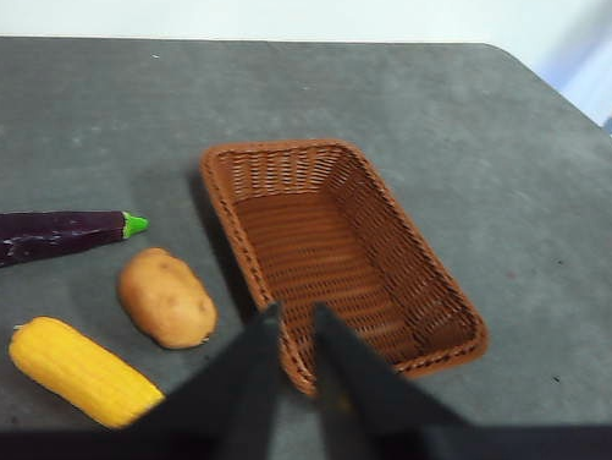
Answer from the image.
Query: If the two vertical halves of the frame changed places, would the potato be found to the left of the centre line?
A: yes B: no
Result: B: no
Query: For someone behind the camera facing the same way, is the potato on their left-hand side?
A: no B: yes
Result: B: yes
